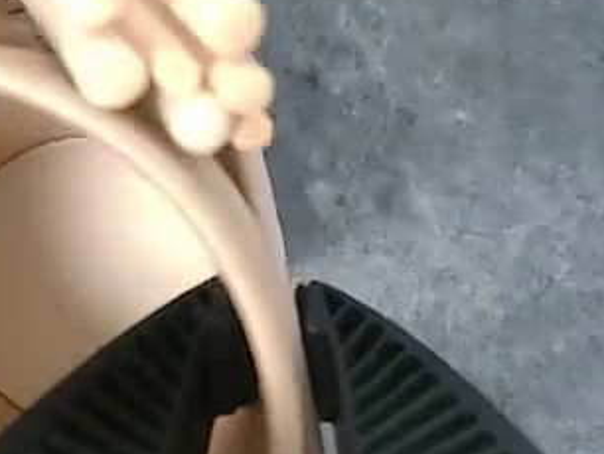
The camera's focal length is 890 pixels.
Guess how far the spot at x=218, y=332 is from the lens. A rough figure will do.
=> 12 cm
Distance from the spot at x=597, y=409 to the spot at x=348, y=149? A rough figure will do.
=> 13 cm
Tell me the distance from the viewpoint to the spot at x=119, y=356. A rough figure will do.
=> 11 cm
